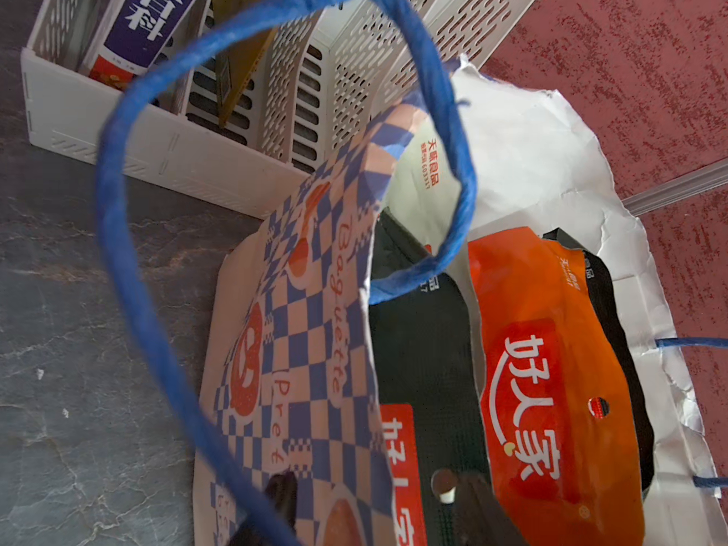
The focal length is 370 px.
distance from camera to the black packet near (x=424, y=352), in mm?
126 mm
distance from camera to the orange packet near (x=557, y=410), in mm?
180 mm
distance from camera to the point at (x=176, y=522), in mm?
271 mm
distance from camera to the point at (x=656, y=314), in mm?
236 mm
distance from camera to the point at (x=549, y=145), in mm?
203 mm
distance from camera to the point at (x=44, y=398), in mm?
248 mm
